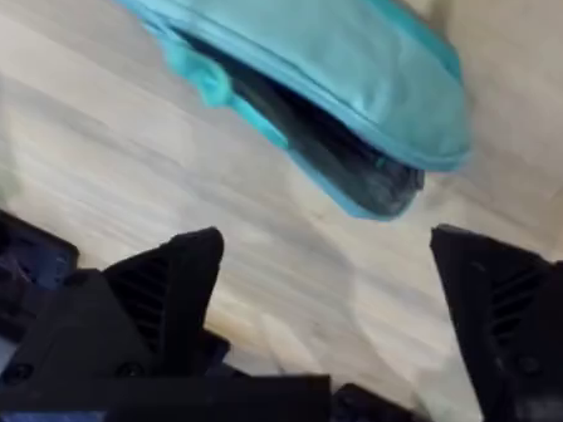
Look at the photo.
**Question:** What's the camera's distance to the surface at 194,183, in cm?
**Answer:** 37.4 cm

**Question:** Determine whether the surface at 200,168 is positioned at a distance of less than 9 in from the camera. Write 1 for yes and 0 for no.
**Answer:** 0

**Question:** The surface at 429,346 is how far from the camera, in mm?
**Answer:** 412 mm

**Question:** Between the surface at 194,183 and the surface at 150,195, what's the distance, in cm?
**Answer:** 4.5 cm

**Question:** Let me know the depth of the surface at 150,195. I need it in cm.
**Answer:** 39.4 cm

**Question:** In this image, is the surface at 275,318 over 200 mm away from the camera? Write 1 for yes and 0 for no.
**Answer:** 1

